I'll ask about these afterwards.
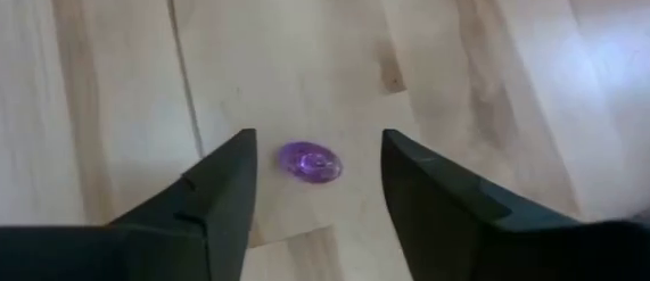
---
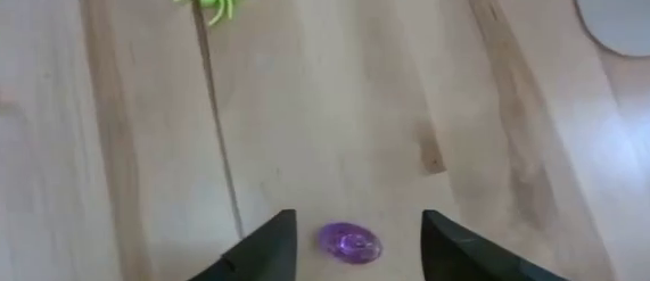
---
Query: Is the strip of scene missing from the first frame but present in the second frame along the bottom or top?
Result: Top
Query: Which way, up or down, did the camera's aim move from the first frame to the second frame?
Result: Up
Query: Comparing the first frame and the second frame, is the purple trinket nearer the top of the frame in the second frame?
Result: No
